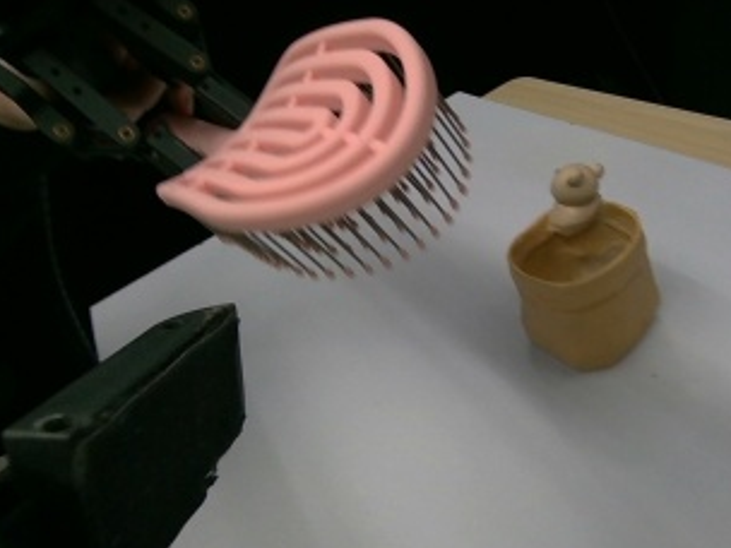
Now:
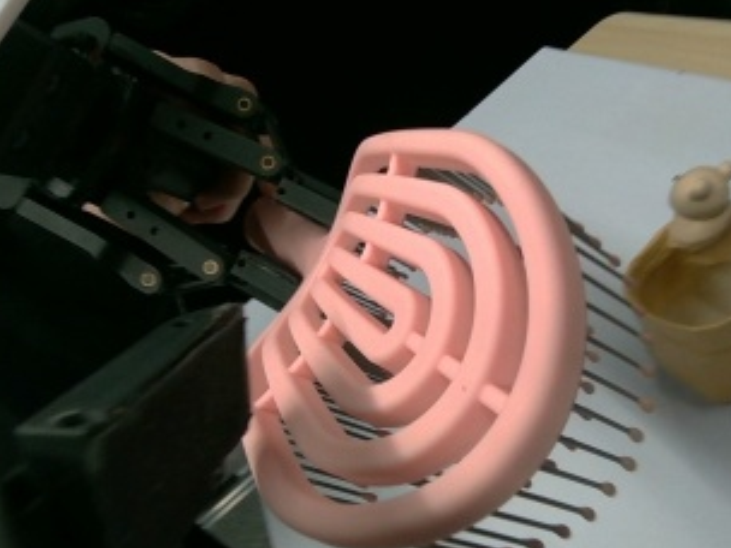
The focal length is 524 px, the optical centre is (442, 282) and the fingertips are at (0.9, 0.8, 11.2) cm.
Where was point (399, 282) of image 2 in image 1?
[319, 108]
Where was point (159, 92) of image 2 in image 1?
out of view
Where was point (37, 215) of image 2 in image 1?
out of view
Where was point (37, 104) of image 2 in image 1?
out of view
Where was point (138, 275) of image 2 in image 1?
[51, 124]
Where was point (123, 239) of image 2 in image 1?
[43, 92]
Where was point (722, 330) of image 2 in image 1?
[583, 288]
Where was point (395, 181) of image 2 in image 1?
[324, 55]
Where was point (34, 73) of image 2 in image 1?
out of view
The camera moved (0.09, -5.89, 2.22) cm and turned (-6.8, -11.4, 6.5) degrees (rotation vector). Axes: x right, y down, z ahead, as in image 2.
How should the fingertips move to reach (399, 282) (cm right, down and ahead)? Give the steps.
Same point in image 1: (319, 108)
Lens distortion: small
With the camera's turn undone = (319, 108) rotated by (6.8, 11.4, -6.5) degrees = (400, 52)
Shift in y = 52 − 282 = -230 px
Pixels from centre = 52 − 282 = -230 px
Depth = (focal length × move down − pixels from centre × move ahead) / shift = (524 × (-5.89) − (-230) × 2.22) / (-230) = (-3086.36 − (-510.6)) / (-230) = -2575.76 / (-230) = 11.2 cm
Right of the camera = (x − centre x) × depth / focal length = (399 − 442) × 11.2 / 524 = -0.9 cm
Down from the camera = (y − centre y) × depth / focal length = (282 − 282) × 11.2 / 524 = 0.0 cm
From the fingertips = (right, down, depth) − fingertips = (-0.9, 0.0, 11.2) − (0.9, 0.8, 11.2) = (-1.8, -0.8, 0.0) cm
If I closed now, would that point be between the fingertips? yes
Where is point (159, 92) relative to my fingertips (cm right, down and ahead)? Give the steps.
Same point in image 1: out of view, so can't triangulate
Estimated depth ≈ 18.5 cm
Right of the camera = (x − centre x) × depth / focal length = (159 − 442) × 18.5 / 524 = -10.0 cm
Down from the camera = (y − centre y) × depth / focal length = (92 − 282) × 18.5 / 524 = -6.7 cm
From the fingertips = (right, down, depth) − fingertips = (-10.0, -6.7, 18.5) − (0.9, 0.8, 11.2) = (-10.9, -7.5, 7.3) cm
If I closed now, would that point be between the fingertips? no
